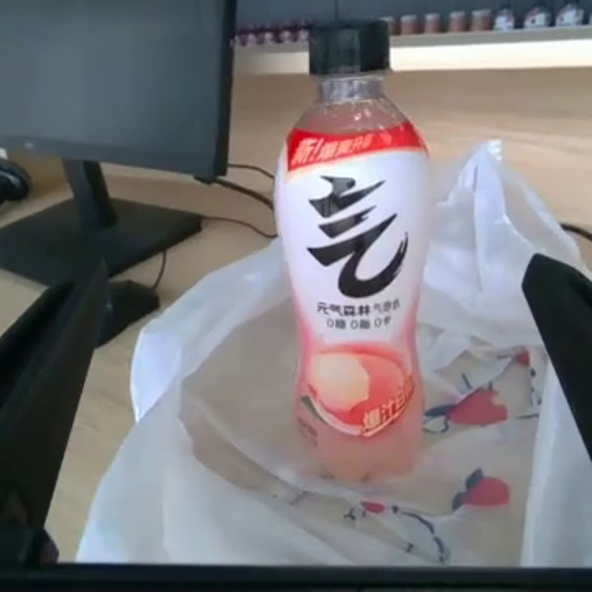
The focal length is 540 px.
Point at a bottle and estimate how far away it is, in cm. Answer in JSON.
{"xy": [354, 204], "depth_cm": 20.0}
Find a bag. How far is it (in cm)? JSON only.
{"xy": [211, 499], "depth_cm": 24.9}
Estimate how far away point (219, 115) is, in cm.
40.8
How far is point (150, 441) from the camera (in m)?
0.228
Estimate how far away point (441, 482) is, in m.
0.278
